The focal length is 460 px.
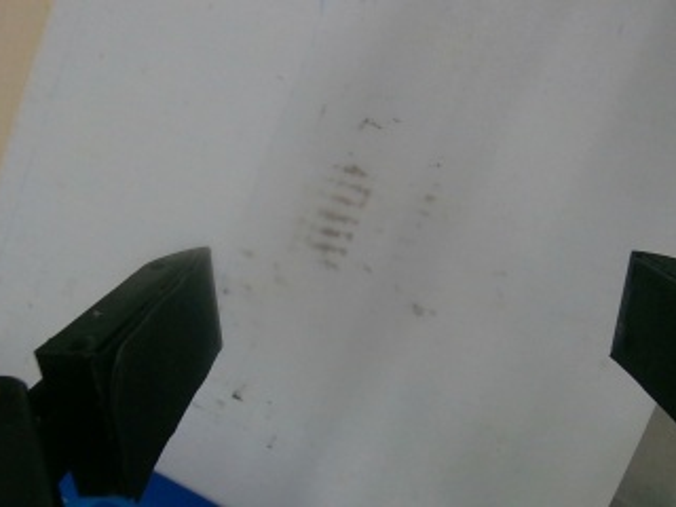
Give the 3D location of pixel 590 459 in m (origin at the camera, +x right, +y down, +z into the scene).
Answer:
(0.164, 0.134, 0.285)

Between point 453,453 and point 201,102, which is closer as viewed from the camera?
point 453,453

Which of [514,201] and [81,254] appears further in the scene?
[81,254]

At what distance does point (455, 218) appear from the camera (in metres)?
0.300

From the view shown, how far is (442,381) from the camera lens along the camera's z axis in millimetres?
303

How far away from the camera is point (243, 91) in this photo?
12.95 inches

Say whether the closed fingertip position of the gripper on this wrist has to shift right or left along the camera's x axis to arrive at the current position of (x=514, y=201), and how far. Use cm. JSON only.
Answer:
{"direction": "right", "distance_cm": 9.8}

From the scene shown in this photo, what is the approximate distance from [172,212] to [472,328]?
8.97 inches

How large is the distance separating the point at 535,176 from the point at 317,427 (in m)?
0.225

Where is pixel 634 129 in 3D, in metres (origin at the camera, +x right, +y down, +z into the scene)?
(0.187, -0.078, 0.275)

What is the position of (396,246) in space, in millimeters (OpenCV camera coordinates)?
(40, -5, 308)

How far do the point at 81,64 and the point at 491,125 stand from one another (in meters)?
0.304

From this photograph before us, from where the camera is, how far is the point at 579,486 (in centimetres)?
28.6

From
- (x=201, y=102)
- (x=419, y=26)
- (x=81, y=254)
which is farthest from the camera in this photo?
(x=81, y=254)

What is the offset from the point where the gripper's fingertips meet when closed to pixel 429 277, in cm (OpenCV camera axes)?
(4.4, 0.9, 19.1)

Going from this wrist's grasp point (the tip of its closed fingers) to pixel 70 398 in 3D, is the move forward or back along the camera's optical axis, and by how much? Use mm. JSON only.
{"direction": "back", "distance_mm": 48}

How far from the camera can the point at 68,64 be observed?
1.173ft

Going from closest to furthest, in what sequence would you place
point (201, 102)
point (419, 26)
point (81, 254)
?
1. point (419, 26)
2. point (201, 102)
3. point (81, 254)

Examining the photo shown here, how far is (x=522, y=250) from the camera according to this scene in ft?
0.955

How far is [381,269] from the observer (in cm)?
31.0

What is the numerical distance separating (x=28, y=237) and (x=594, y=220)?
411mm

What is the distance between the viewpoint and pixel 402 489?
309 mm

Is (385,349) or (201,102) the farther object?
(201,102)

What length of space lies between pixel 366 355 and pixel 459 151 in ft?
0.496

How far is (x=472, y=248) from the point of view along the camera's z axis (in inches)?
11.71

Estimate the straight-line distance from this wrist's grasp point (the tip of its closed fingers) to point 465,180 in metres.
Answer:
0.205

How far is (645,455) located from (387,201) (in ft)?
0.904
